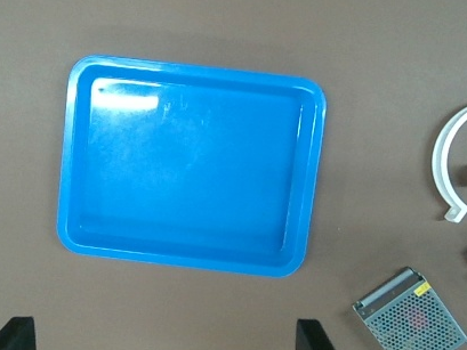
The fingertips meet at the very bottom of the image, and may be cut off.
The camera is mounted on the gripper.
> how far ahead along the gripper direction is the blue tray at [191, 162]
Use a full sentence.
The fingertips would draw level with the blue tray at [191, 162] after a forward move of 44.7 cm.
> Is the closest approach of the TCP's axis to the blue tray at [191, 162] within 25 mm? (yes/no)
no
